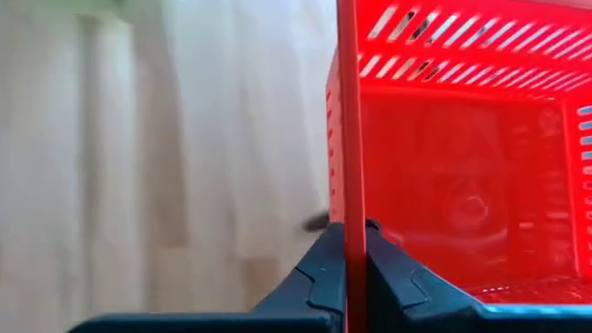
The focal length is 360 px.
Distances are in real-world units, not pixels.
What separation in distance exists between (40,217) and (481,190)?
1.106 feet

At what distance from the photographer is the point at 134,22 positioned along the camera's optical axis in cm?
37.4

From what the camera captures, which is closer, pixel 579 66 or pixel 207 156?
pixel 579 66

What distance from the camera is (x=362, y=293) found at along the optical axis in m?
0.08

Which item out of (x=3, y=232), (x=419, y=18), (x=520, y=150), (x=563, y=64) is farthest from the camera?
(x=3, y=232)

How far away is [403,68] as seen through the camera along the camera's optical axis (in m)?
0.18

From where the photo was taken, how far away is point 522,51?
16.3cm

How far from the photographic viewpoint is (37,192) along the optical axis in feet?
1.00

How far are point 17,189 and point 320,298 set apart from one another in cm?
33.5

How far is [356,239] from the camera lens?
0.09 metres

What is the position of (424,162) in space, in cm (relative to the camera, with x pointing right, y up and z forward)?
(7.2, 0.2, 19.5)

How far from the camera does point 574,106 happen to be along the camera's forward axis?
0.21m

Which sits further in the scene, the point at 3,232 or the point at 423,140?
the point at 3,232

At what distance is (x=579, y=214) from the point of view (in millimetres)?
204

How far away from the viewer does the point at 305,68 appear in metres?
0.43

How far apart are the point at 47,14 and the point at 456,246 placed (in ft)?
1.32

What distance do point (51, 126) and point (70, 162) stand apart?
3.6 cm

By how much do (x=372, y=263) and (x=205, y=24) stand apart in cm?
38.8

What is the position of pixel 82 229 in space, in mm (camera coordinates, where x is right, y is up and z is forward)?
(-182, -54, 311)

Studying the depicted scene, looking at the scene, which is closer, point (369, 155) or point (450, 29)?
point (450, 29)

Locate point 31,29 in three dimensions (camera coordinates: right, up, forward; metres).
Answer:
(-0.241, 0.125, 0.337)

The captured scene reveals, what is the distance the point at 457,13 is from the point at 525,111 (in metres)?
0.11

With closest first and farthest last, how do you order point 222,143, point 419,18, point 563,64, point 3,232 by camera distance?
point 419,18 → point 563,64 → point 3,232 → point 222,143
